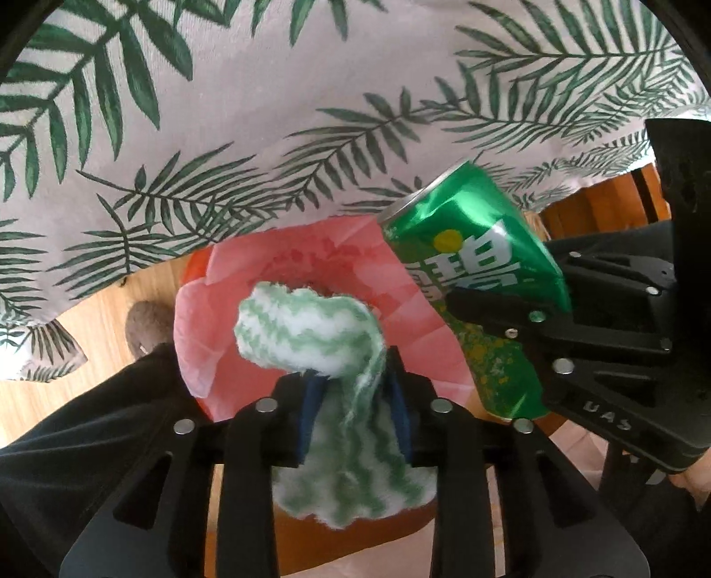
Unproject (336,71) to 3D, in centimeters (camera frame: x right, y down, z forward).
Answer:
(-0.6, -7.2, 6.9)

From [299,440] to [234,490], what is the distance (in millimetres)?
26

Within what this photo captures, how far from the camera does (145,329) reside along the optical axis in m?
0.392

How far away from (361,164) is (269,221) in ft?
0.246

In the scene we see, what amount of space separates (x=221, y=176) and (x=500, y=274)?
5.22 inches

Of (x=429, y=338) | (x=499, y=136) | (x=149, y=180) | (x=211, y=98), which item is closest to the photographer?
(x=211, y=98)

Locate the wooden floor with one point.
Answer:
(102, 320)

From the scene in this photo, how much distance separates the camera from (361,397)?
97 mm

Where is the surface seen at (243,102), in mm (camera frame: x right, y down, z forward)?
(-36, -62, 70)

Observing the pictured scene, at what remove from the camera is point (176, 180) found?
95 millimetres

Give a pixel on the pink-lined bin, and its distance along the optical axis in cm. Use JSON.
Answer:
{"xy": [200, 338], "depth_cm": 21.8}

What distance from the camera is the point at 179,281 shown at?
46.4 centimetres

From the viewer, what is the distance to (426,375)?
13.14 inches

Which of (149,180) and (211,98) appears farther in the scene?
(149,180)

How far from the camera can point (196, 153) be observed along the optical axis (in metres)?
0.085

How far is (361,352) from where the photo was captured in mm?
101

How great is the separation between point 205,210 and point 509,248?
15.2 cm

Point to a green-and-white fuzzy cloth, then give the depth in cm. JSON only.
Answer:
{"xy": [310, 328], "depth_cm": 10.2}

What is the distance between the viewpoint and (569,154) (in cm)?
16.7

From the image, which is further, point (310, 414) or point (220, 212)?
point (220, 212)
